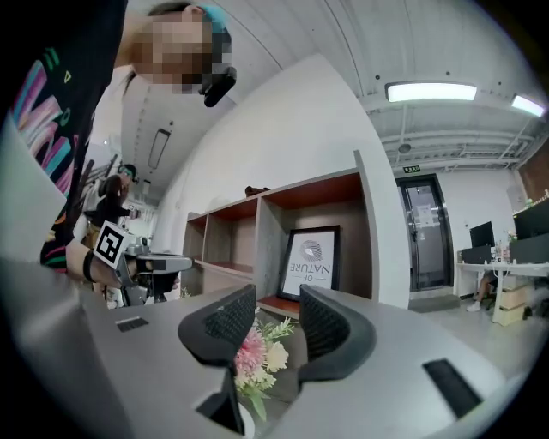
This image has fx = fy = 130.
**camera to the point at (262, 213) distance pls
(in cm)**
I'd say 34.9 centimetres.

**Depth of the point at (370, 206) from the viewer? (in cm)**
The depth is 19.8 centimetres.

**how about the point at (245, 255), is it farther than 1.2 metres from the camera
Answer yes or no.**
No

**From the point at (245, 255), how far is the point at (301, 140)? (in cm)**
roughly 54.8 centimetres

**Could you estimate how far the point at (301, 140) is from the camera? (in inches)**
I'd estimate 20.0 inches.

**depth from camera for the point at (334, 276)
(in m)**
It's roughly 0.277 metres from the lens.

